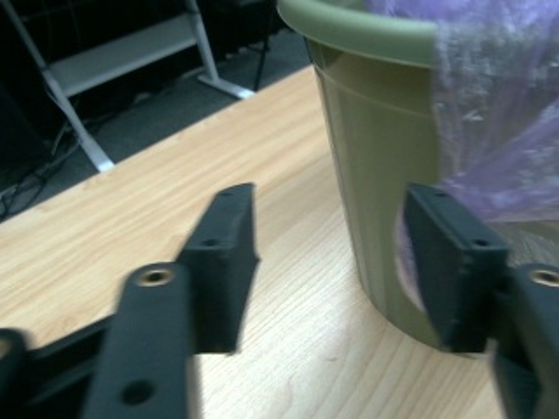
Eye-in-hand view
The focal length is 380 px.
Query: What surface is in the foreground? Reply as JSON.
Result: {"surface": "light wood-grain tabletop"}
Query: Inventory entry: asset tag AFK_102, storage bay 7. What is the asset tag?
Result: The asset tag is AFK_102.
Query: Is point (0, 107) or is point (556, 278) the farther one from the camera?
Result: Point (0, 107)
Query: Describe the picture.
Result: Black gripper fingers are held near a green bin lined with a translucent purple bag on a light wooden table, with a grey floor and cables in the background.
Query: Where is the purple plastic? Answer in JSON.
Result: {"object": "purple plastic bag", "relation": "in and hanging over the rim of", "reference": "green bin"}
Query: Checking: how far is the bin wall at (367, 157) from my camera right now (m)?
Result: Approximately 0.166 m
